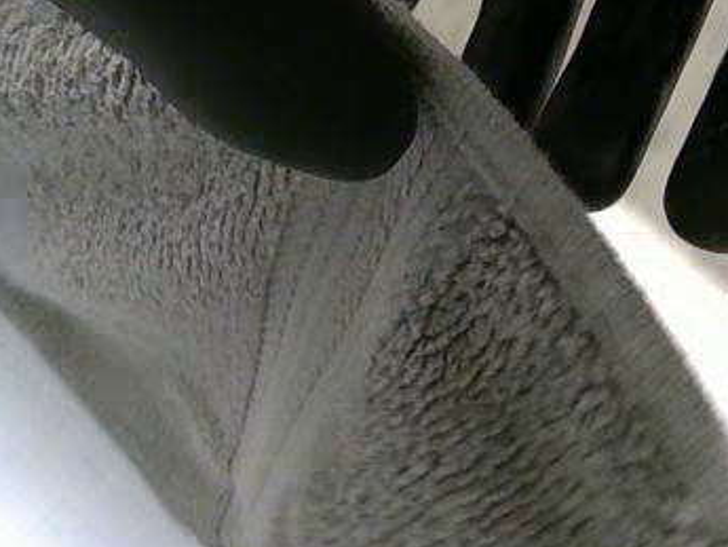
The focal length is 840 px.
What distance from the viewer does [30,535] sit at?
0.315 metres

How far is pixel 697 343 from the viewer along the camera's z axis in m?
0.634

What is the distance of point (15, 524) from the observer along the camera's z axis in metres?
0.315

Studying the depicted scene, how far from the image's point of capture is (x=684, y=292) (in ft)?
2.234

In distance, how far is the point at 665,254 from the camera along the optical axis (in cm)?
71.4
